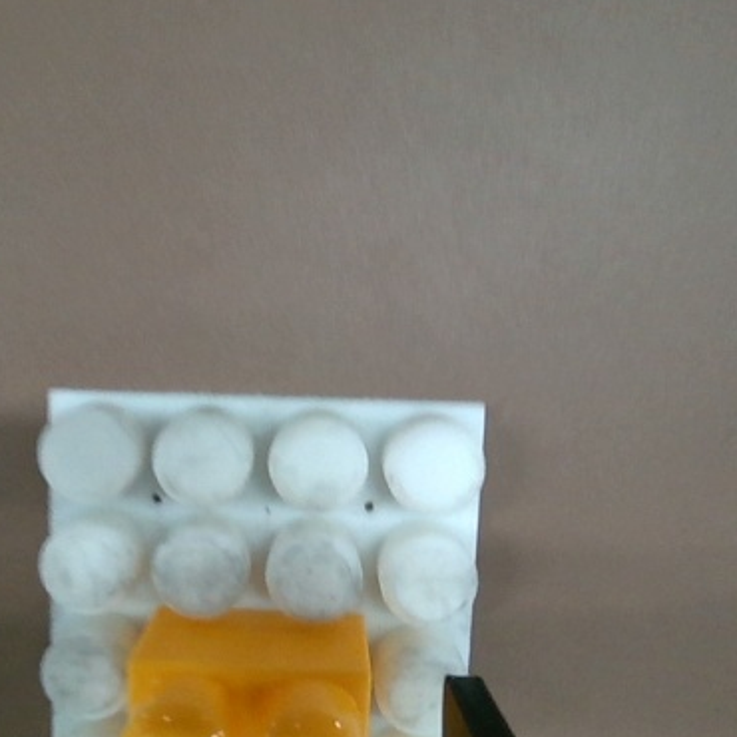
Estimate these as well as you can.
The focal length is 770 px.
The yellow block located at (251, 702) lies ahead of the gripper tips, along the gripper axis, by 1.8 centimetres.
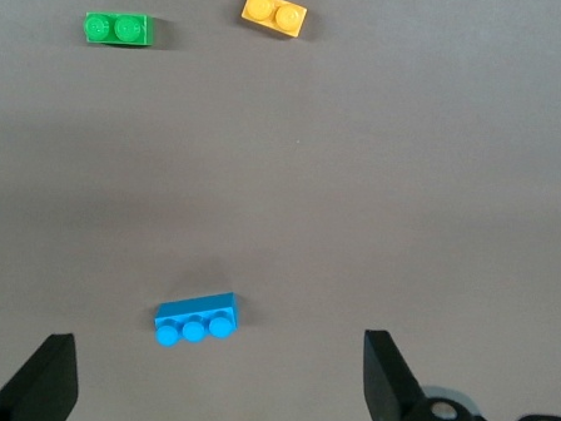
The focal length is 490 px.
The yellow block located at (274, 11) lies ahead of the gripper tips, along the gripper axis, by 35.5 centimetres.
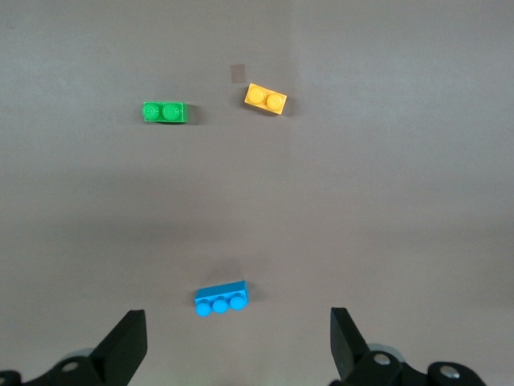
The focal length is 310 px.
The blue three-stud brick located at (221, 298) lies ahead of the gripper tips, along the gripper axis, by 38.8 centimetres.
